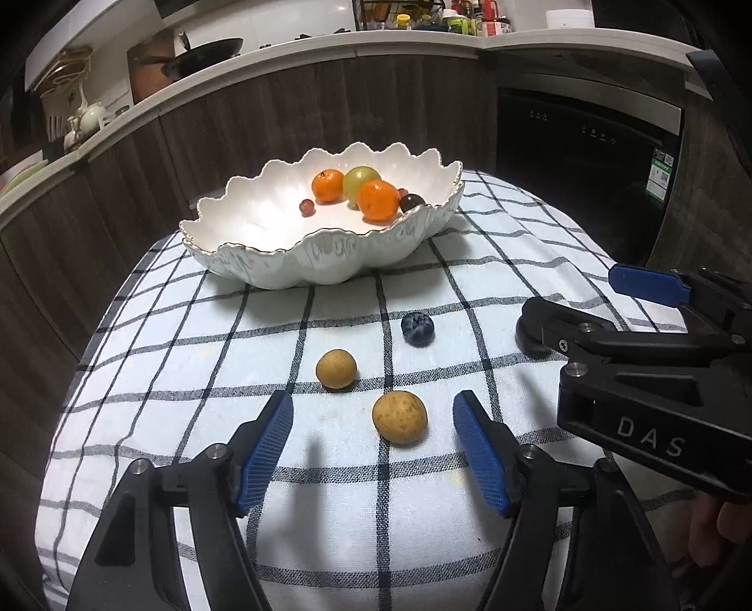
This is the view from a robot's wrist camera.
Q: Report the vector from the camera to the dark blue berry as three numbers in cm, with axes x right, y down, z forward.
A: (2.8, 0.6, 17.7)
